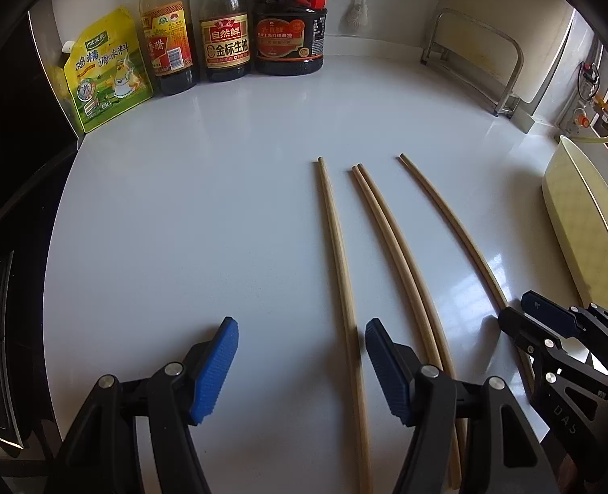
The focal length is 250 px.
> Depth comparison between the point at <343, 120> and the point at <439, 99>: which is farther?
point at <439, 99>
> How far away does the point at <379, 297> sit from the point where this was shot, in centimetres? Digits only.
13.4
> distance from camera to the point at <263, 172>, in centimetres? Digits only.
17.7
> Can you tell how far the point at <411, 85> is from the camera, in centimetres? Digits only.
30.1
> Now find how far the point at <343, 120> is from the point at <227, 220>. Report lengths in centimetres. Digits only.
15.6
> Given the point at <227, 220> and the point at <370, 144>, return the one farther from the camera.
point at <370, 144>
